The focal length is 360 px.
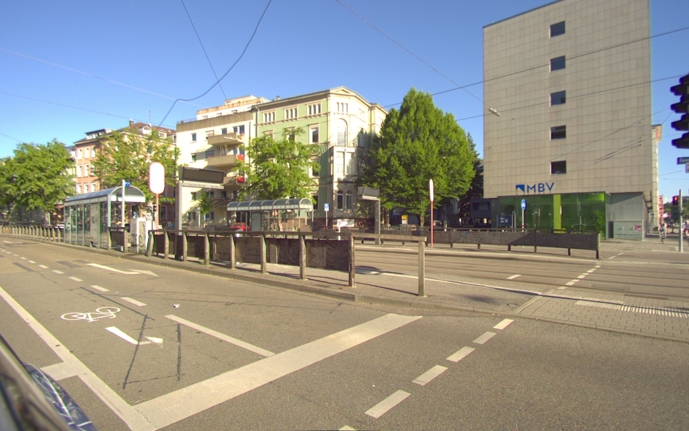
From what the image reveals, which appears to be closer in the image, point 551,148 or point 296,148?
point 551,148

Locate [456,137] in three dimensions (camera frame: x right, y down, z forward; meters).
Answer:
(11.99, -7.64, 36.64)

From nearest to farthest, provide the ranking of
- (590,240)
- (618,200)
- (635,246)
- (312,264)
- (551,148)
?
(312,264), (590,240), (635,246), (618,200), (551,148)

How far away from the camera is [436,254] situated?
15769mm

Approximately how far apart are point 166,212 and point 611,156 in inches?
2534

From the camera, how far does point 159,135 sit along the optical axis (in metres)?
49.8

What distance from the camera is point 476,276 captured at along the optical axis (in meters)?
8.65

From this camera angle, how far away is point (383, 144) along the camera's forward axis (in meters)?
39.9

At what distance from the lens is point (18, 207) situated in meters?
65.9

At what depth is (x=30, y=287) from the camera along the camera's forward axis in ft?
26.1

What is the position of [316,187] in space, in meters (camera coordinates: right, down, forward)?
(-2.68, -3.02, 41.85)

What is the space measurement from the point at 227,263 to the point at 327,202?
1185 inches

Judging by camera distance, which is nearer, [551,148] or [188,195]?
[551,148]

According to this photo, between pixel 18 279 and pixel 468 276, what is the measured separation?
1123 centimetres

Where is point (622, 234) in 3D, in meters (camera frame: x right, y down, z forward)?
(24.59, 1.72, 31.11)

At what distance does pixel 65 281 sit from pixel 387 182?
31211 mm

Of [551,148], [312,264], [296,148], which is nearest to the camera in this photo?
[312,264]

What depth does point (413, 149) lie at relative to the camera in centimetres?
3380

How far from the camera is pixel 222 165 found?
4685 cm

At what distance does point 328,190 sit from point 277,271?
104 feet

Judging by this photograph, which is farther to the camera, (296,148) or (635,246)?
(296,148)

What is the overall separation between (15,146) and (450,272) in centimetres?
7468

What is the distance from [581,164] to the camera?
110 ft
